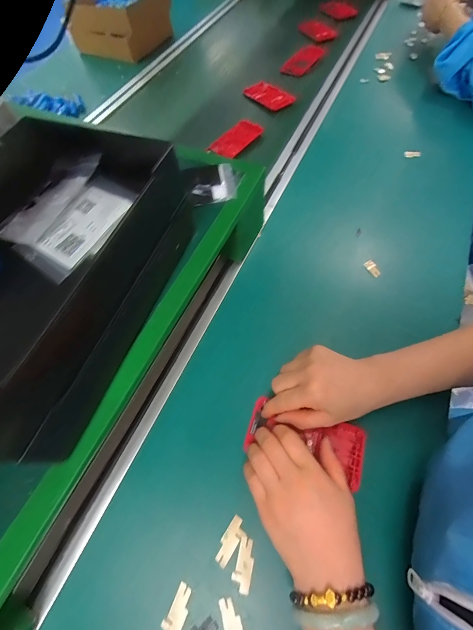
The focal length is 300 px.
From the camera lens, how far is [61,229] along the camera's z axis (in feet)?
0.899

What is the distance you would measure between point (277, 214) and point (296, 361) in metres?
0.814

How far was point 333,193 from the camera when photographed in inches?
37.63

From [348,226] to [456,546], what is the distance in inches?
37.35

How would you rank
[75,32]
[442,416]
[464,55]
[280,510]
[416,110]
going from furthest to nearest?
1. [75,32]
2. [416,110]
3. [464,55]
4. [442,416]
5. [280,510]

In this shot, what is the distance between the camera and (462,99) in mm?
586

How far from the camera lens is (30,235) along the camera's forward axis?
0.270 metres

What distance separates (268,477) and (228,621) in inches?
5.01

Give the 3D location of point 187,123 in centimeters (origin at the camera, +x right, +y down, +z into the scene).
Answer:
(-15.6, -62.2, 93.9)

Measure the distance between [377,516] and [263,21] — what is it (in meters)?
1.175

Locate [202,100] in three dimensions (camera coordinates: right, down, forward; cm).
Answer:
(-10.4, -66.8, 89.6)

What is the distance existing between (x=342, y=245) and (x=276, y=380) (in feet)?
2.845

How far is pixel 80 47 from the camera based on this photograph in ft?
2.453

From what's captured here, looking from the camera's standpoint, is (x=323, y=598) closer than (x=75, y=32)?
Yes

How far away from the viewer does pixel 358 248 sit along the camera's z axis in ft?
3.466

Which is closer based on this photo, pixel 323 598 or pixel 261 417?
pixel 323 598

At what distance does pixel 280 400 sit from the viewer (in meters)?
0.331

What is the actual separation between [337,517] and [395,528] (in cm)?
9.9

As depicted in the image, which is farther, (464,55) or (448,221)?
(448,221)

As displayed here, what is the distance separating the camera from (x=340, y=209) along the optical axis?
38.62 inches

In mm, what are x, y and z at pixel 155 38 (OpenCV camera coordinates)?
(-211, -726, 748)

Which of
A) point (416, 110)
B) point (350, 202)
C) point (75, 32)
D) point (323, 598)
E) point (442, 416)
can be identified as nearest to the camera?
point (323, 598)

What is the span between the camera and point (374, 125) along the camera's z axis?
2.410ft
